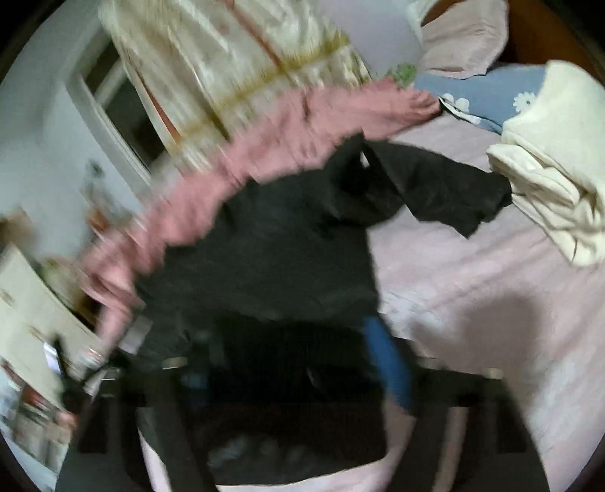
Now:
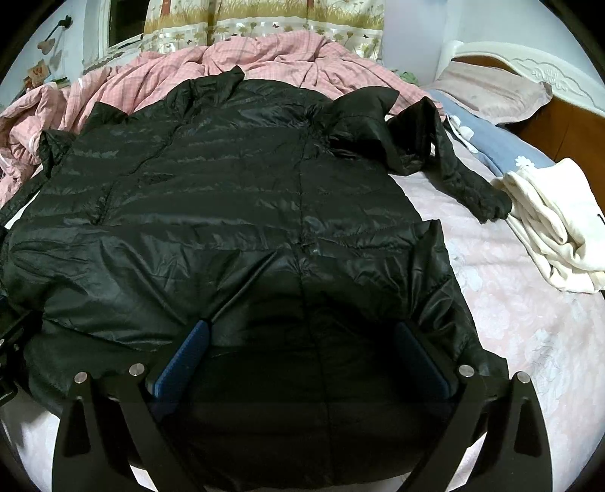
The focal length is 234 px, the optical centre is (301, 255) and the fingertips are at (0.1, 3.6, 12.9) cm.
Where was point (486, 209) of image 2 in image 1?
[464, 222]
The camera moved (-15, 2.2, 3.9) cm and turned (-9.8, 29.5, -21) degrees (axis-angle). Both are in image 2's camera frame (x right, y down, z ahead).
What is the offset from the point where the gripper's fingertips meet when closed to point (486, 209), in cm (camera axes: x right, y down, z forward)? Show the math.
Match in image 1: (464, 222)
Lens distortion: too large to triangulate
Estimated depth ≈ 20.2 cm
Right of the camera ≈ 21.2 cm
Down from the camera ≈ -5.3 cm
Offset = (right, down, depth) - fingertips = (21.2, -5.3, 20.2) - (0.1, 3.6, 12.9) = (21.1, -8.9, 7.3) cm
Between the fingers? no
